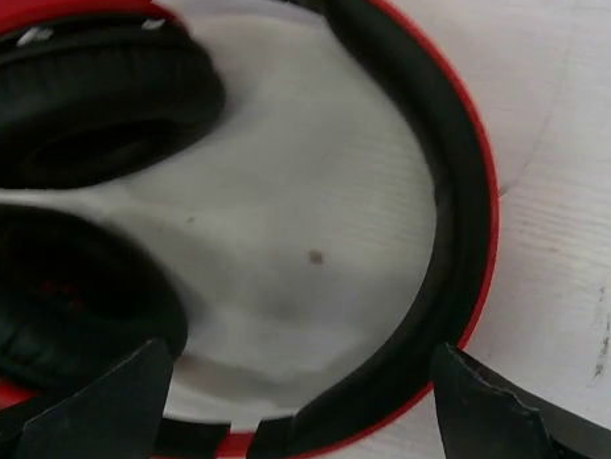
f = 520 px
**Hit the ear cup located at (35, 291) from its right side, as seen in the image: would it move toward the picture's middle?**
no

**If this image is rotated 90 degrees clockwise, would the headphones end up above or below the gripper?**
above

